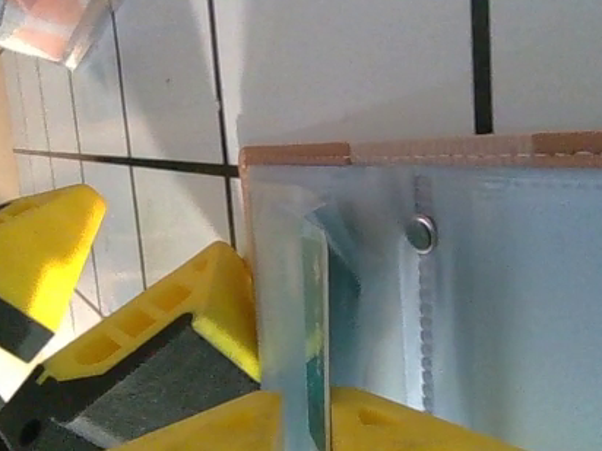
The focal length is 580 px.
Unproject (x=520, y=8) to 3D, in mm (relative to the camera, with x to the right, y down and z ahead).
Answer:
(34, -33, 87)

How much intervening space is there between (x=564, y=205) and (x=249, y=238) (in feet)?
0.32

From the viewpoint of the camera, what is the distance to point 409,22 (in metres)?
0.11

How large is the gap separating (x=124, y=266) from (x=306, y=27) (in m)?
0.20

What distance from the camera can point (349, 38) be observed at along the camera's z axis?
12.1cm

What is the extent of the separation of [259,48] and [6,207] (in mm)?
142

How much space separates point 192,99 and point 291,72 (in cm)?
6.4

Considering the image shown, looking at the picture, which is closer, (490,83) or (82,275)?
(490,83)

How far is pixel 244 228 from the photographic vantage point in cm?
16.6

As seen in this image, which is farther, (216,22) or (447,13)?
(216,22)

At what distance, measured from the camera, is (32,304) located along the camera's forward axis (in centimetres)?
23.5

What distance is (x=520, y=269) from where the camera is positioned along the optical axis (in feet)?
0.30

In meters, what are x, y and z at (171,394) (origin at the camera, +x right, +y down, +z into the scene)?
(-0.031, 0.041, 0.141)

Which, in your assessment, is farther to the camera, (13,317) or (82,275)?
(82,275)

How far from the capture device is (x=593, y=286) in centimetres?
8.2

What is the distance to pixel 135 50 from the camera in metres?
0.23

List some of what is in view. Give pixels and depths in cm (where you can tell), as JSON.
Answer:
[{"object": "small metal snap", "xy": [418, 232], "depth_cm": 10.8}, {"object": "card holder", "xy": [583, 333], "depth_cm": 8.4}, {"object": "thin upright leaf", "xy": [313, 289]}]

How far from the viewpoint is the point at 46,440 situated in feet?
0.41
